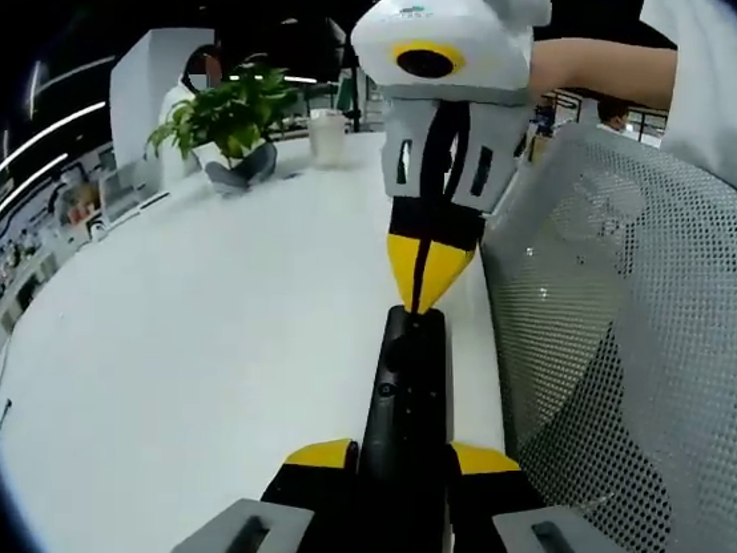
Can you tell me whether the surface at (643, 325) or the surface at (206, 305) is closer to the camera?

The surface at (643, 325), by the look of it.

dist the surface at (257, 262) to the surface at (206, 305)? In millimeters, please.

About 73 mm.

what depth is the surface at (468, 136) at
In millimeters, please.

The depth is 125 mm.

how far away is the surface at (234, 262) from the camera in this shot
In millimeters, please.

It's about 286 mm away.

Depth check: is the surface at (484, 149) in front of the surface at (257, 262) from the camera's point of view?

yep

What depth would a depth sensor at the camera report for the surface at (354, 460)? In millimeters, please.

93 mm or so.

